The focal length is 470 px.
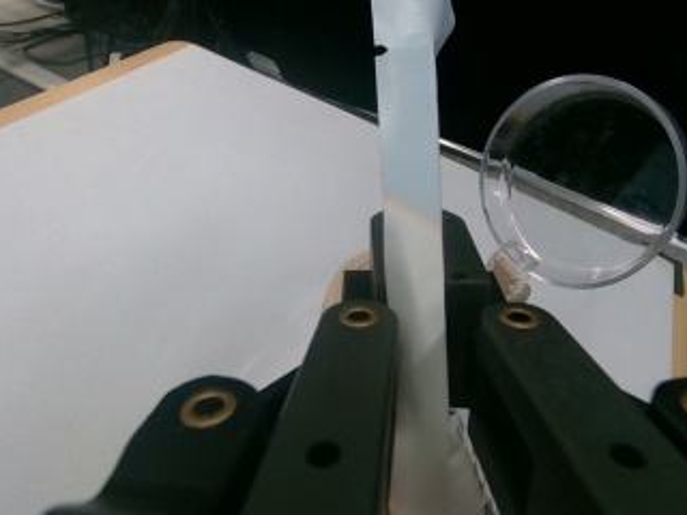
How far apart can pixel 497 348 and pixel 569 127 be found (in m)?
0.145

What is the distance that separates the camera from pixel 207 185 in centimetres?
35.2

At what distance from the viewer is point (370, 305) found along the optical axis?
81 millimetres

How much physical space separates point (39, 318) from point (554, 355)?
0.279 metres

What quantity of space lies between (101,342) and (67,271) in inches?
2.21

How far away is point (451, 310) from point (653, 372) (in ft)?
0.969

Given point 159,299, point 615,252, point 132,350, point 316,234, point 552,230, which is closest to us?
point 615,252

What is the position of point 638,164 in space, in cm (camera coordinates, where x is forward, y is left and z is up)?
(16.2, -10.9, 3.4)

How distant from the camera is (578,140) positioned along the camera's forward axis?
17.9 cm

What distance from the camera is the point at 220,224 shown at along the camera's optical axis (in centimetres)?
32.8

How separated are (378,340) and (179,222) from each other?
280mm

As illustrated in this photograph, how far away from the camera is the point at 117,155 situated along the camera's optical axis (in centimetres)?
35.9

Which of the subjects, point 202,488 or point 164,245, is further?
point 164,245

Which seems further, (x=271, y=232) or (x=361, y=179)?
(x=361, y=179)

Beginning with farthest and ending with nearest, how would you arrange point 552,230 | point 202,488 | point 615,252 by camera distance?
point 552,230, point 615,252, point 202,488

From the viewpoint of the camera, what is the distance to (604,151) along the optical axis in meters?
0.173

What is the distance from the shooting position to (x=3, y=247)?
0.291 m

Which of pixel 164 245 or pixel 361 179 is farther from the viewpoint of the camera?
pixel 361 179

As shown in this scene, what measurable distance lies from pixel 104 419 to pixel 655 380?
0.333 m

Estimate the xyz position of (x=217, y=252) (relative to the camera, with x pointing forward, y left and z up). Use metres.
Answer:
(0.312, 0.082, 0.004)

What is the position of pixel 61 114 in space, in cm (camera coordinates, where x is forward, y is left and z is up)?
(38.1, 22.1, 11.2)

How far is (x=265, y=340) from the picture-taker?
0.897 ft

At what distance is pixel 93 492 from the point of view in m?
0.212
